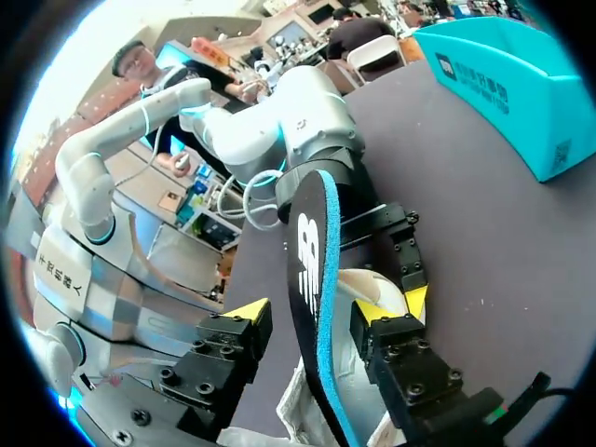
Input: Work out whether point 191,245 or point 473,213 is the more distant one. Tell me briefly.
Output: Of point 191,245 and point 473,213, the more remote from the camera is point 191,245.
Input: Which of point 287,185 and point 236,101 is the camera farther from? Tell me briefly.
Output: Between point 236,101 and point 287,185, the one that lies farther from the camera is point 236,101.
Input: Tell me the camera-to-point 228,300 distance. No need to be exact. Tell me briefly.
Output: The camera sees point 228,300 at a depth of 43cm.
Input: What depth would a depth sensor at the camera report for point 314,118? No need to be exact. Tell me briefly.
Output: Point 314,118 appears at a camera distance of 20cm.
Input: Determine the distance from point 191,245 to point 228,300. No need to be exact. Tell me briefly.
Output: Measured point to point, point 191,245 and point 228,300 are 221cm apart.
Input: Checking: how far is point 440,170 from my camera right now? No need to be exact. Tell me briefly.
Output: Along the camera's viewing axis, point 440,170 is 22cm out.
